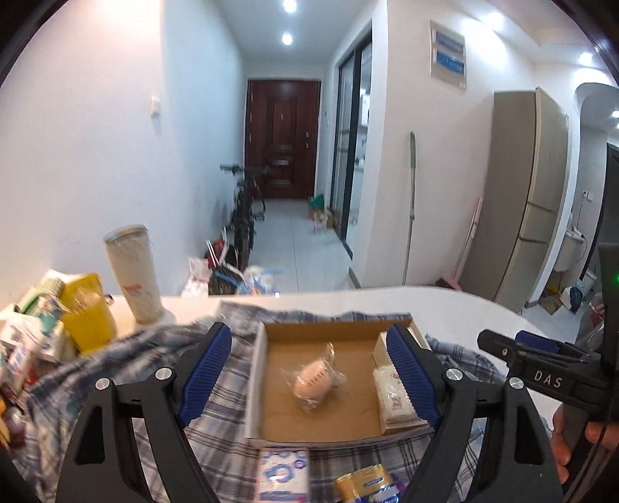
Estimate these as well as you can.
How far off is pixel <152, 89> from whoever took this picture in centimetres? Just the number. 73
Please give distance of pixel <264, 274> from pixel <216, 428>. Answer in centimetres. Just the number. 142
Give me the depth of pixel <264, 274>. Answer in centimetres. Just the number. 162
Give the 3D distance separating pixel <152, 89> and pixel <287, 177>. Answer in centimetres. Just the number. 322
